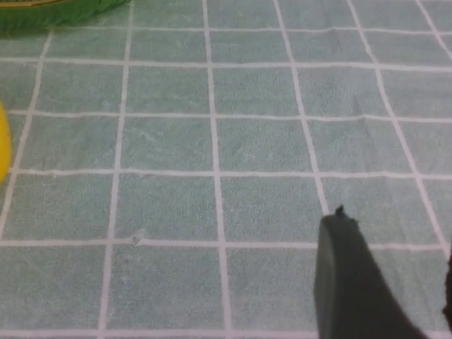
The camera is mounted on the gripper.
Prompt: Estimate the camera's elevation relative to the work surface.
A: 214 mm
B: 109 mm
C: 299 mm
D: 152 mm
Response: A: 214 mm

